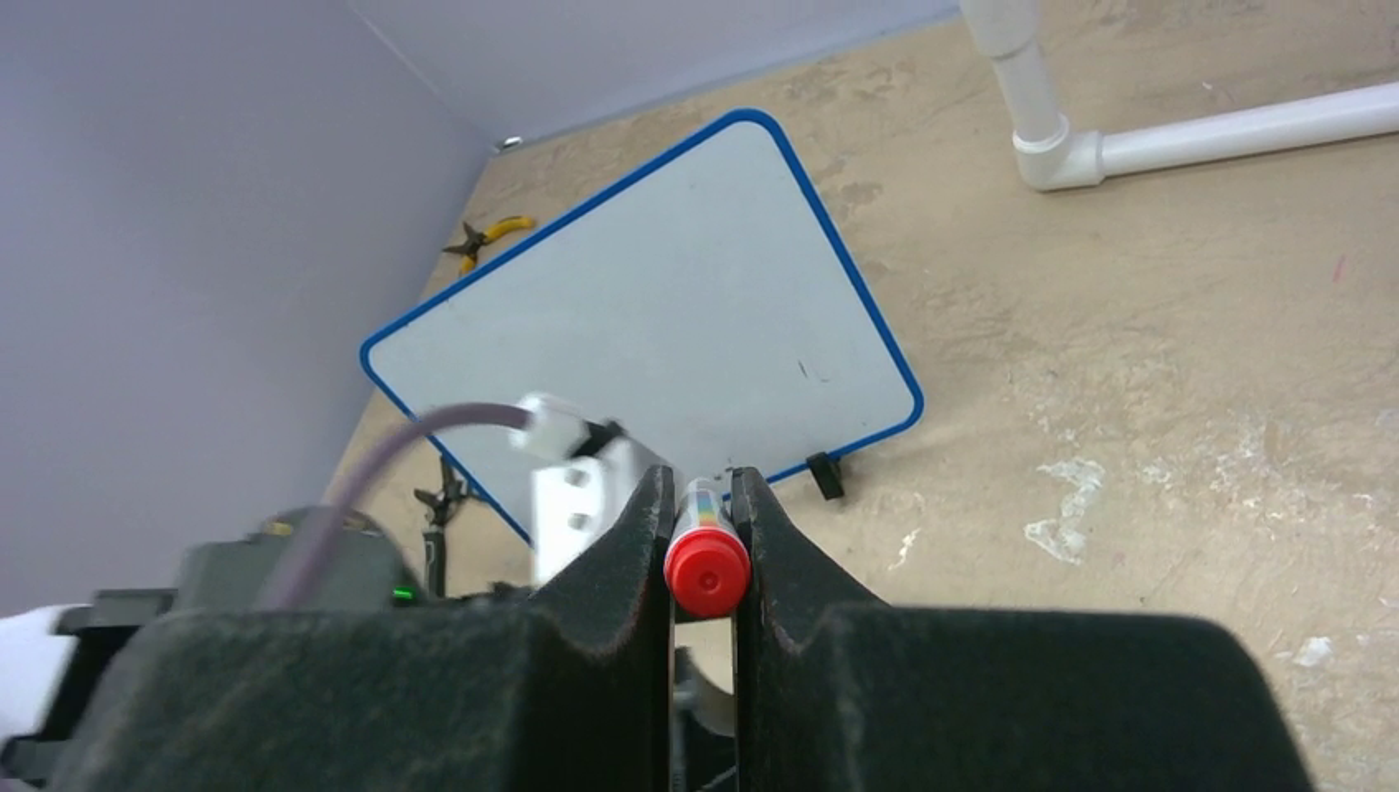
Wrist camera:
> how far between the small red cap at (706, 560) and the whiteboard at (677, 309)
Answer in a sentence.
It comes to 0.330 m.
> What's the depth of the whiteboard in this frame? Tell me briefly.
Estimated at 0.405 m.
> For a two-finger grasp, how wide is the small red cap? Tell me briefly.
Best guess: 0.010 m.
